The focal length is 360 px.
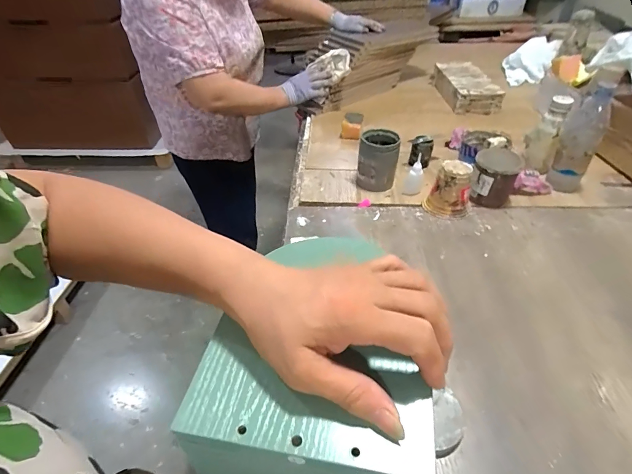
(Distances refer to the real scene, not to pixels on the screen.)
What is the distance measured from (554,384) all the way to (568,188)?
1.730 ft

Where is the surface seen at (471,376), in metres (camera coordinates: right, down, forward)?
(0.198, 0.178, 0.466)

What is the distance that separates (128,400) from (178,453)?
0.952 ft

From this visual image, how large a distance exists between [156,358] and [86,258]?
4.515 feet

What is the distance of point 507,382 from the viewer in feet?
1.531

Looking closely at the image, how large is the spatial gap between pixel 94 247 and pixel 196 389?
0.134m

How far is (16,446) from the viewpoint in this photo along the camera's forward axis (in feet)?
0.621

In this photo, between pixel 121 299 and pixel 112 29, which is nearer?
pixel 121 299

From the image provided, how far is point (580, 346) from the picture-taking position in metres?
0.501

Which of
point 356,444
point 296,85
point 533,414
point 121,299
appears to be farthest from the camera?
point 121,299

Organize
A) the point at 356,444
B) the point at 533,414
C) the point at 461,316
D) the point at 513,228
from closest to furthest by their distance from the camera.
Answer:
the point at 356,444 → the point at 533,414 → the point at 461,316 → the point at 513,228

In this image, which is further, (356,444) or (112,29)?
(112,29)

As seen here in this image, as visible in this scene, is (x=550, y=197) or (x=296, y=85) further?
(x=296, y=85)

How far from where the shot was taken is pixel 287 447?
19.8 cm

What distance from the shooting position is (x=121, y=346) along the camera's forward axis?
4.968 feet

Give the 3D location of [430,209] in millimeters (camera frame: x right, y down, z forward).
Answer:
(232, -57, 738)

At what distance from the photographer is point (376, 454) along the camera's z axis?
194 millimetres

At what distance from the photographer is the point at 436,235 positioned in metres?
0.686

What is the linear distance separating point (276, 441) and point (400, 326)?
0.093 metres

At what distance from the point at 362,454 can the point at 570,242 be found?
0.663m

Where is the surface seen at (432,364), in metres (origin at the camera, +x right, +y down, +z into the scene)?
(0.064, 0.071, 0.202)

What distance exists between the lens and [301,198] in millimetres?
786

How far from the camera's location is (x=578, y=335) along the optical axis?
514 mm
